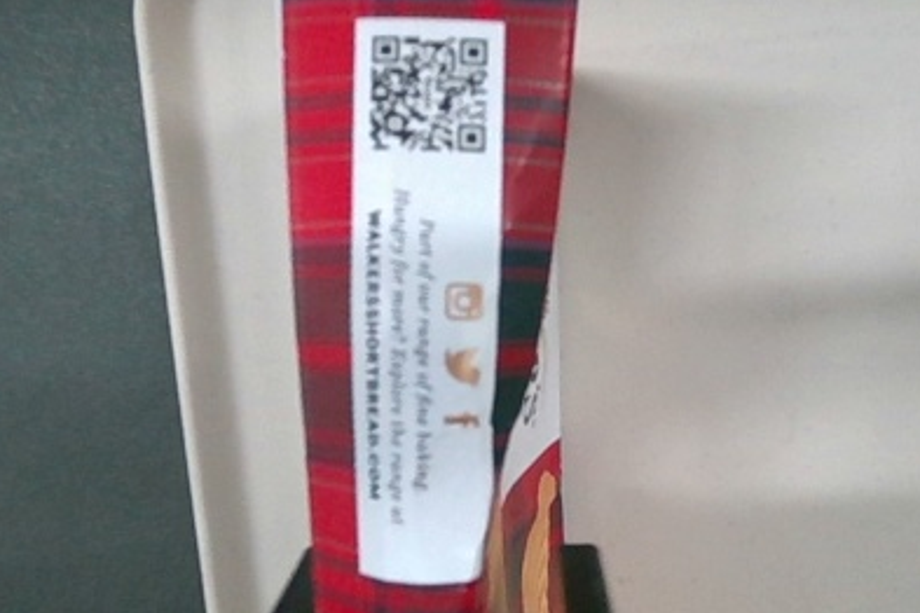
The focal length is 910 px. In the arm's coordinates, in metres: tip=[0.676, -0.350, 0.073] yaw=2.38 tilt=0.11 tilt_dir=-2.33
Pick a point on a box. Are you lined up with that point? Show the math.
Box: pixel (431, 305)
Spot straight below the gripper: (442, 581)
Offset right in the picture ≈ 0.002 m
Offset up in the picture ≈ 0.053 m
Picture right, in the arm's axes = (cos(yaw), sin(yaw)) = (cos(2.38), sin(2.38)) = (-0.724, 0.690)
Picture up, in the arm's axes = (-sin(yaw), cos(yaw)) = (-0.690, -0.724)
Move = offset right × picture right + offset up × picture up = 0.002 × (-0.724, 0.690) + 0.053 × (-0.690, -0.724) = (-0.038, -0.037) m
New position = tip + move = (0.676, -0.350) + (-0.038, -0.037) = (0.638, -0.387) m
Length of the move = √((-0.038)² + (-0.037)²) = 0.053 m
Lined up (within 0.02 m)? 0.053 ≥ 0.02, so no
